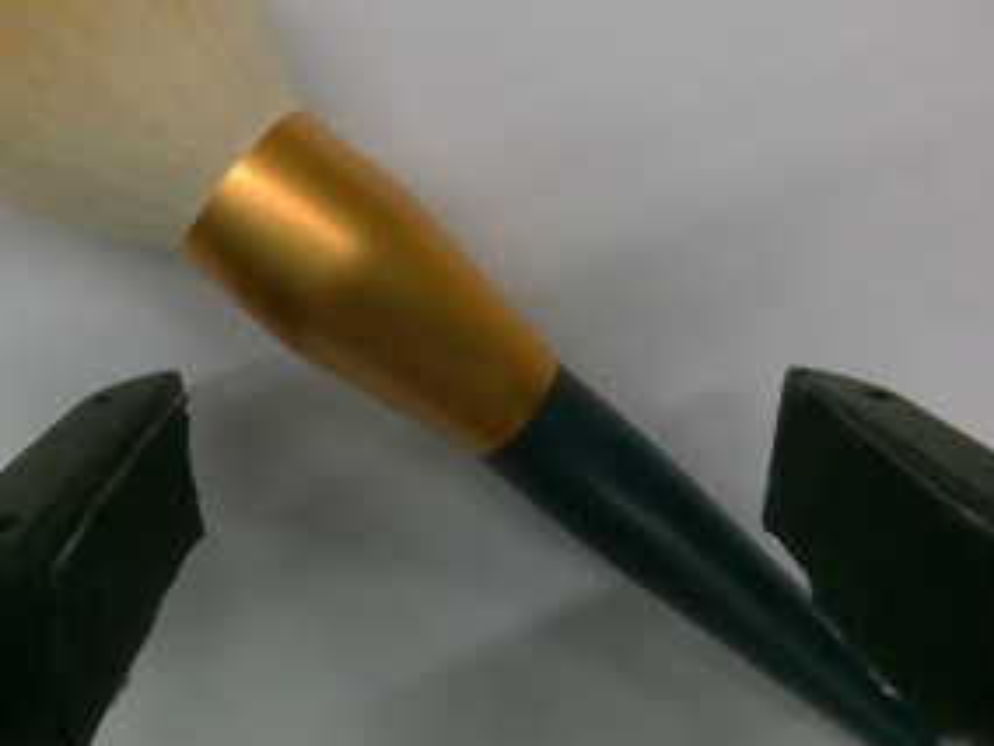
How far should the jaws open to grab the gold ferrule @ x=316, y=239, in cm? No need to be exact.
2 centimeters
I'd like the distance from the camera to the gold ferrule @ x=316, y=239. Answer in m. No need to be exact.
0.08 meters
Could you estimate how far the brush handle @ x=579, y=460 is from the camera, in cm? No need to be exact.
10 centimeters
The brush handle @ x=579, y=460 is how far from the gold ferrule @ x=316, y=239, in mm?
43 millimeters
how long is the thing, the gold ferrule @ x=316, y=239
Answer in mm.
45 millimeters
